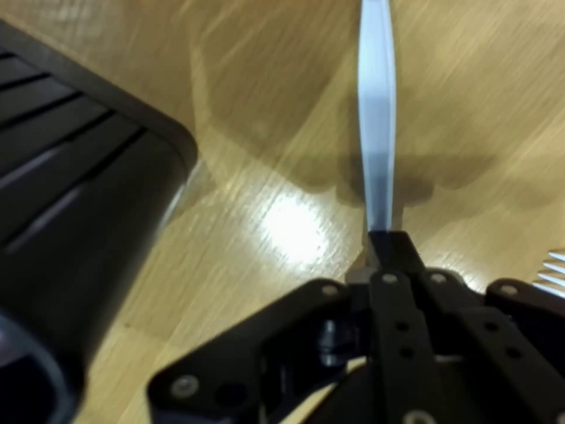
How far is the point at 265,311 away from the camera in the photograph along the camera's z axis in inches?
4.36

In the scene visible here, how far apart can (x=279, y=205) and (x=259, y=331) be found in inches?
3.04

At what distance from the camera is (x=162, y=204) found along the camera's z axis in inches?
4.77

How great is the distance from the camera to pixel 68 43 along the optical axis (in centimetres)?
14.8

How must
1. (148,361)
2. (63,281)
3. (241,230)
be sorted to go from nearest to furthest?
(63,281) → (241,230) → (148,361)

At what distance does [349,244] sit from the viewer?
18.0cm

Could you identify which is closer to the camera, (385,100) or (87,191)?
(87,191)

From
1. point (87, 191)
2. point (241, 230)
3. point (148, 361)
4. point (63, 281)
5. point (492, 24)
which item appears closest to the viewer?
point (63, 281)

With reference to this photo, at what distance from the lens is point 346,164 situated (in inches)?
6.47

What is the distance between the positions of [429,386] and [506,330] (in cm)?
3.0

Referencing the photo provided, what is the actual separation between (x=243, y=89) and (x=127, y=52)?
0.04m

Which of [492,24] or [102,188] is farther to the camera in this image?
[492,24]

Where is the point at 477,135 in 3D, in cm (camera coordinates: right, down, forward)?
(7.3, -2.9, 15.8)

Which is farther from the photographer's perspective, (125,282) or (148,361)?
(148,361)

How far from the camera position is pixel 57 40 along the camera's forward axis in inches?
5.83

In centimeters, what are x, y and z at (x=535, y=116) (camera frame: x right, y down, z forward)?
(9.4, -3.5, 15.5)

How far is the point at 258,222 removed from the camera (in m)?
0.18

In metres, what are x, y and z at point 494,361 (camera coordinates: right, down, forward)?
(0.042, 0.030, 0.083)

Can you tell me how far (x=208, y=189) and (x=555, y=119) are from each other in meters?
0.13

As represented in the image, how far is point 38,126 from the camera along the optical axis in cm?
10.4

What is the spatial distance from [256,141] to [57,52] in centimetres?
7.2

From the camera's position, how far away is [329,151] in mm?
162

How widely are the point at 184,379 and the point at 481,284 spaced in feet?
0.48
